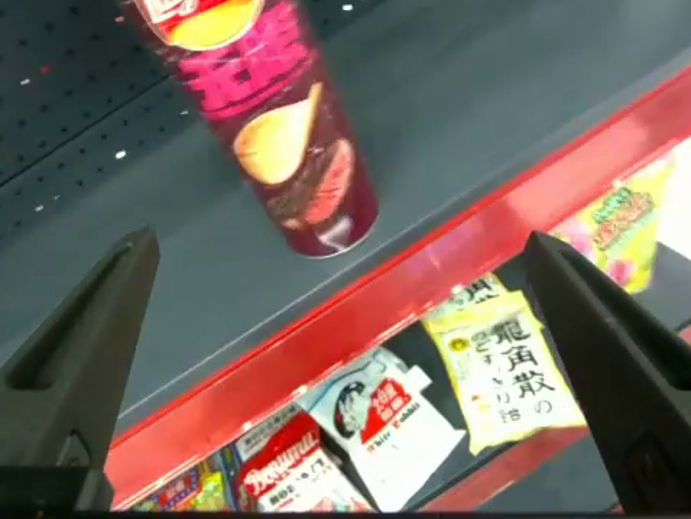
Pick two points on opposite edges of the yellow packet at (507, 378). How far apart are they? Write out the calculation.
Physical size ≈ 18.2 cm
Edges: (482, 303), (527, 436)
Size in the image = √((527 − 482)² + (436 − 303)²) = 140 px
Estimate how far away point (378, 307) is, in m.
0.27
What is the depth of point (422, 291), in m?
0.27
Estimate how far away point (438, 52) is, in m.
0.37
